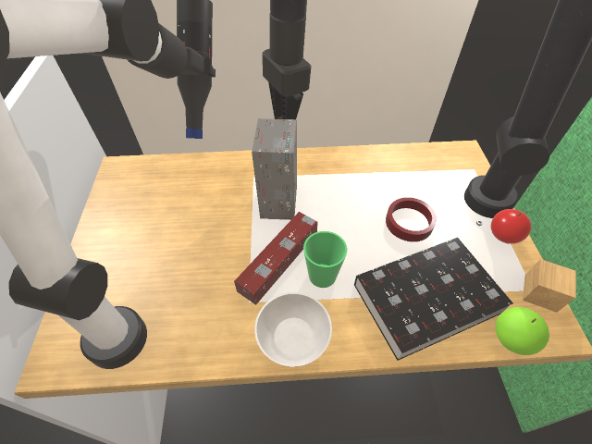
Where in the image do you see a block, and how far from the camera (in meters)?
(549,286), 0.590 meters

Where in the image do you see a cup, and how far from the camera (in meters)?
(324,254), 0.656 meters

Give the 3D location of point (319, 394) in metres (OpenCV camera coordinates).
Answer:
(0.077, 0.562, 1.212)

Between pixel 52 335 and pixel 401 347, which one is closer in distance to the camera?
pixel 401 347

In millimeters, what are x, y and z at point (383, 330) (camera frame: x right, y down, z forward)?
(139, 173, 593)

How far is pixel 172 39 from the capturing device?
49.6 cm

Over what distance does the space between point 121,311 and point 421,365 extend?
0.47 metres

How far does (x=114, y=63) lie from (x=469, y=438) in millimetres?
1460

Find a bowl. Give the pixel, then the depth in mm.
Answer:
(293, 329), 599 mm

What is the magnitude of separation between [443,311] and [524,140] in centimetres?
31.1

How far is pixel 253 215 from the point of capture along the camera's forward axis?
0.75 metres

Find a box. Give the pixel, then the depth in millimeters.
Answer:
(276, 167), 633 millimeters

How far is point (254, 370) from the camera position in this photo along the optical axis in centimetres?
56.3

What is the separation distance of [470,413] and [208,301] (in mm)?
1003

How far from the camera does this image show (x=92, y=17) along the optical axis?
358 mm

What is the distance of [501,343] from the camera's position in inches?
22.54

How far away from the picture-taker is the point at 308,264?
599mm

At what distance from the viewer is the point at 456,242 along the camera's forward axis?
667 millimetres

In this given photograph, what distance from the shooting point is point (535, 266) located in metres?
0.63

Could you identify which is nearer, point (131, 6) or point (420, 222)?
point (131, 6)

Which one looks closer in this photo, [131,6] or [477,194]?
[131,6]
